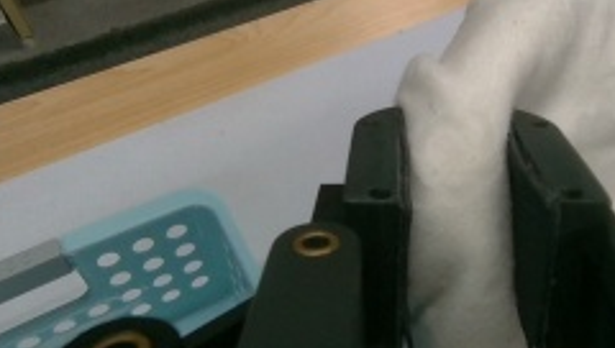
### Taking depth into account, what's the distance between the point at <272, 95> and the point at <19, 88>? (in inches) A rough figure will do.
42in

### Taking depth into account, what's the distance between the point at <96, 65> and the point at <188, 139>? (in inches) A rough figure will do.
41in

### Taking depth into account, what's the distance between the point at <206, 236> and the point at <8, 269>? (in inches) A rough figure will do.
3in

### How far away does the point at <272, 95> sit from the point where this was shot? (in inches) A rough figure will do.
16in

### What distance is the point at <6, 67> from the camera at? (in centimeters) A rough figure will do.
133cm

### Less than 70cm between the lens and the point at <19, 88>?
no

